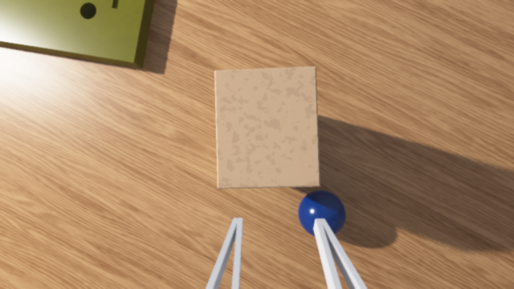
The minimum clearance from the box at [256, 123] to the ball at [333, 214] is 2.7 cm.
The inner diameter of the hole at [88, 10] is 1.8 cm.
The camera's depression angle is 88 deg.
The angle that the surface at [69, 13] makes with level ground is 0 deg.
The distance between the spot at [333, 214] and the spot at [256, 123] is 13.3 cm.
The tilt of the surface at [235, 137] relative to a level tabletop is 0 deg.
